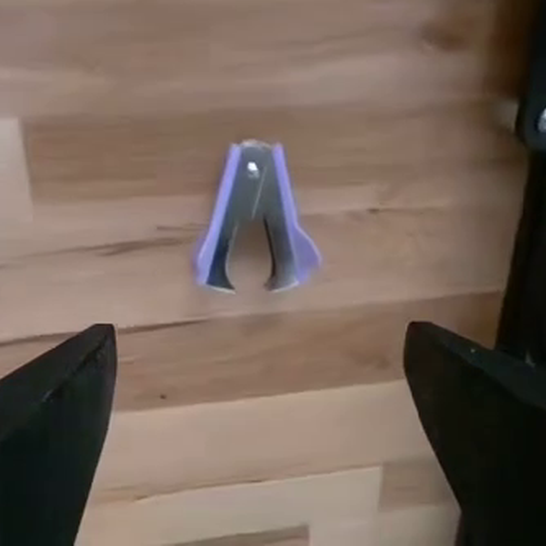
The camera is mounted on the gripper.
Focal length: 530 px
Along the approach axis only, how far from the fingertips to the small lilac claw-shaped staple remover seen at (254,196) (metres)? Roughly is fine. 0.10m
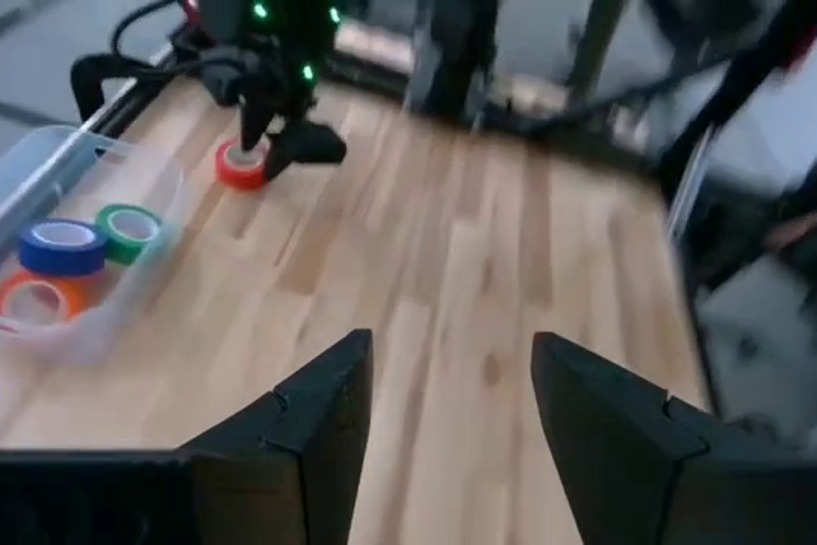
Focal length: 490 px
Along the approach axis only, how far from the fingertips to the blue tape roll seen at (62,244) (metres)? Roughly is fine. 0.29m
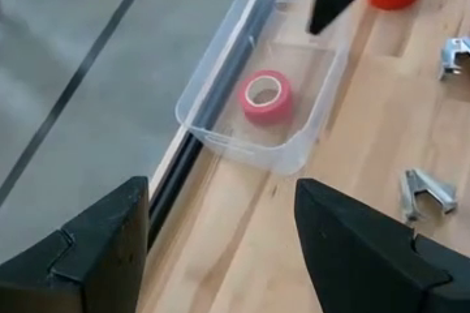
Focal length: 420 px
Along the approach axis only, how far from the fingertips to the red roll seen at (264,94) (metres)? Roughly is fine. 0.40m
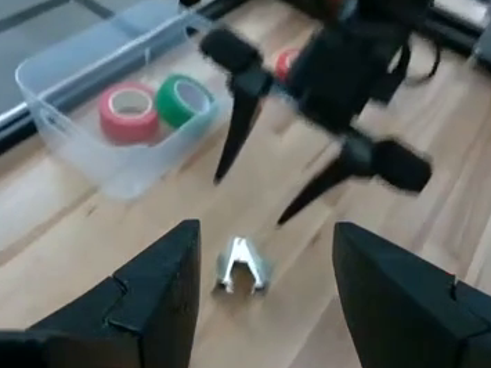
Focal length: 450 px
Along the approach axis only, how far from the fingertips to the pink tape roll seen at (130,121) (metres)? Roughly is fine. 0.33m
